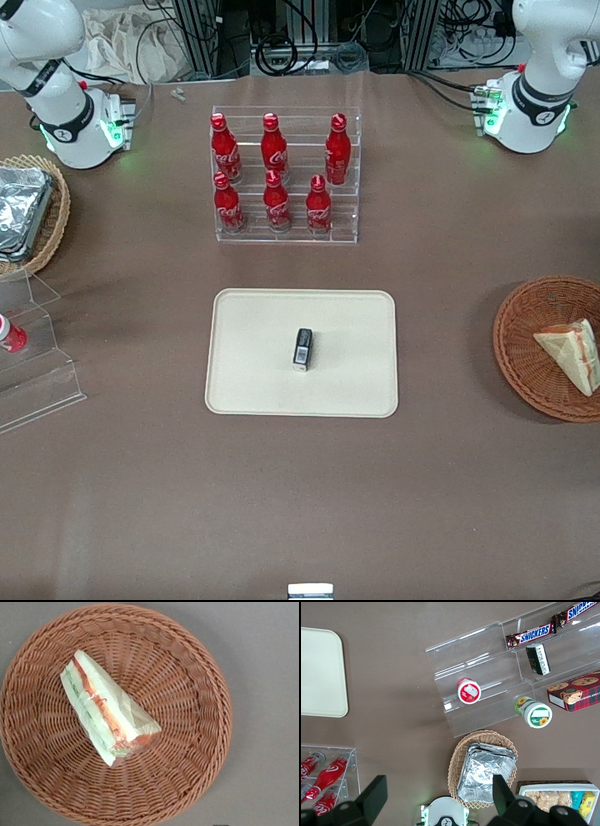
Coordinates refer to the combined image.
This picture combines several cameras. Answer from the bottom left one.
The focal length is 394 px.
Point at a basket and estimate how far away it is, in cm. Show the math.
Pixel: (173, 781)
Edge pixels: (51, 622), (177, 812)
Span in pixels = sqrt((177 - 51)^2 + (812 - 622)^2) = 228 px
Physical span ≈ 28.8 cm
Distance = focal length * physical span / span in pixels = 394 * 28.8 / 228 = 49.8 cm
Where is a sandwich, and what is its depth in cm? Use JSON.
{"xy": [105, 709], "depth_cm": 44.2}
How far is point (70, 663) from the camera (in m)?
0.499
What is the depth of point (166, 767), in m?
0.540
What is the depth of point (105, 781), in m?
0.547
